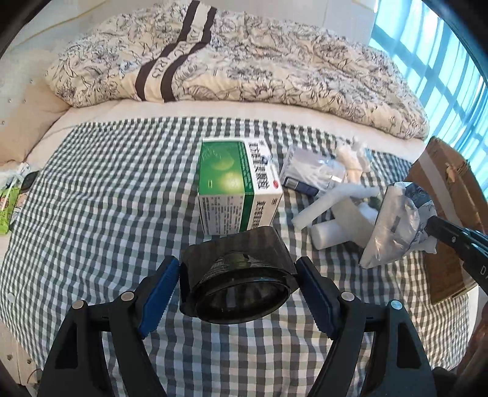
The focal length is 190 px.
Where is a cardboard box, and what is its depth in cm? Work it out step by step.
Location: (239, 188)
Edge pixels: (198, 186), (281, 186)
Size in the image = 281 − 198 = 83 px
Physical size ≈ 7.5 cm
Distance from the camera = focal length × physical size / size in the image = 190 × 7.5 / 83 = 17.2 cm
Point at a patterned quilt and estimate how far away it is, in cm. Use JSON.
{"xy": [200, 52], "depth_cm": 44.8}
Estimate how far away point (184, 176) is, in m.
0.270
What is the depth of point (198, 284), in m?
0.090
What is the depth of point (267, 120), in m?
0.358
